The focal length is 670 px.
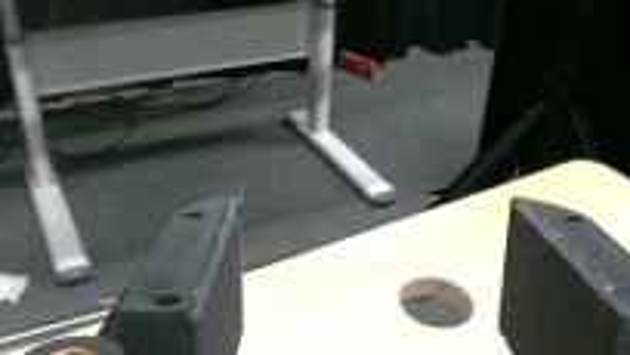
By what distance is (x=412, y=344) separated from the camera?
0.410 metres

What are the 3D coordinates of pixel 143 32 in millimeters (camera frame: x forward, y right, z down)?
(1577, -399, -336)

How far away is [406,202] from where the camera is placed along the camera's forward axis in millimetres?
1706

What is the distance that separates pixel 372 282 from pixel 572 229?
0.369 meters

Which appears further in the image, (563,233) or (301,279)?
(301,279)

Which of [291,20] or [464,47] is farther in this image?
[464,47]

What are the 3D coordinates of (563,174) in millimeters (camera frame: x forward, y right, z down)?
(591, 218, -2)

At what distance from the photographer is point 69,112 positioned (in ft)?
6.459

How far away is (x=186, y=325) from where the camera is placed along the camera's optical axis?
72mm

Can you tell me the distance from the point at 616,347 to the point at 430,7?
2499 millimetres

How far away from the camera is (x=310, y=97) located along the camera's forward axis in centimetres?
184.0

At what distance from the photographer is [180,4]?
1958mm

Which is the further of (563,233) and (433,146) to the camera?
(433,146)

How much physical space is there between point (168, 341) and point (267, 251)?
1.417 metres

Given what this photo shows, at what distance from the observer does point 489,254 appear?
19.25 inches

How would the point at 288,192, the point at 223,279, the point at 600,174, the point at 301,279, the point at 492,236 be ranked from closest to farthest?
1. the point at 223,279
2. the point at 301,279
3. the point at 492,236
4. the point at 600,174
5. the point at 288,192

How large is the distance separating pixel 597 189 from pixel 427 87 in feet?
5.787

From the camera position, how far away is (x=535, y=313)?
9.4cm

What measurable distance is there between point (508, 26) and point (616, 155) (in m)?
0.378

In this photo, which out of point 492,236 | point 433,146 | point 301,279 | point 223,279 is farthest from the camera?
point 433,146

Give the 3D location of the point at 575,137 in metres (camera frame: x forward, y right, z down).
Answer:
(1.470, 0.568, -0.086)

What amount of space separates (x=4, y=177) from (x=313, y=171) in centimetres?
77.6

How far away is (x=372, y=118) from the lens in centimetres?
208.6
